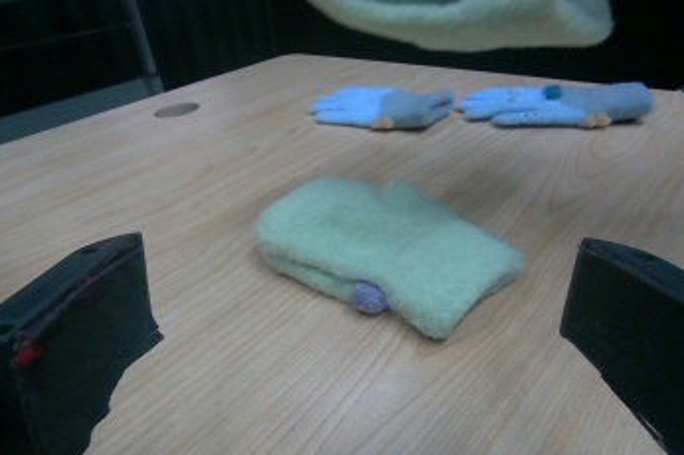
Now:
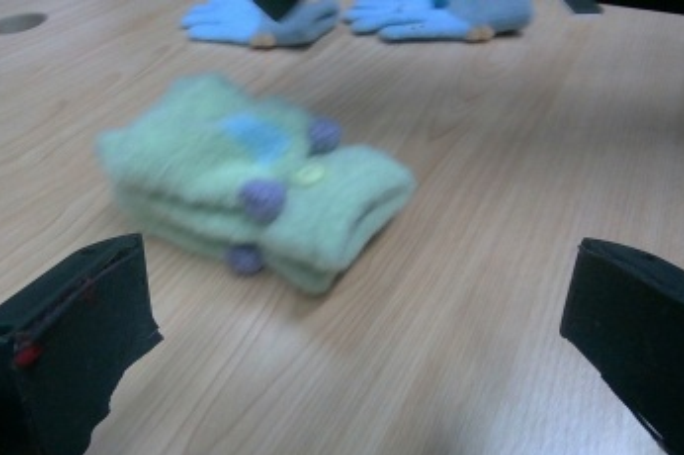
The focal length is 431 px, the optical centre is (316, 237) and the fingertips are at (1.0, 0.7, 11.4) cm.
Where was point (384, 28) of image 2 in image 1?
[497, 115]
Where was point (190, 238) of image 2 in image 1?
[318, 276]
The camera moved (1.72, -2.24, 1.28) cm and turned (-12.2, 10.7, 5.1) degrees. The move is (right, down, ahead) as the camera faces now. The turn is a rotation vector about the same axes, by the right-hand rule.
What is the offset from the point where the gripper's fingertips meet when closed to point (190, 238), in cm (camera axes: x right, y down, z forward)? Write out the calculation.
In image 1: (318, 276)
Lens distortion: small
With the camera's turn undone = (318, 276) rotated by (12.2, -10.7, -5.1) degrees = (236, 187)
Disparity in y = 187 - 238 = -51 px
Pixels from centre = 187 - 237 = -50 px
Depth = (focal length * move down - pixels from centre * move ahead) / disparity = (431 * (-2.24) - (-50) * 1.28) / (-51) = (-965.44 - (-64)) / (-51) = -901.44 / (-51) = 17.7 cm
Right of the camera = (x - centre x) * depth / focal length = (190 - 316) * 17.7 / 431 = -5.2 cm
Down from the camera = (y - centre y) * depth / focal length = (238 - 237) * 17.7 / 431 = 0.0 cm
From the fingertips = (right, down, depth) - fingertips = (-5.2, 0.0, 17.7) - (1.0, 0.7, 11.4) = (-6.2, -0.7, 6.3) cm
Between the fingers? no
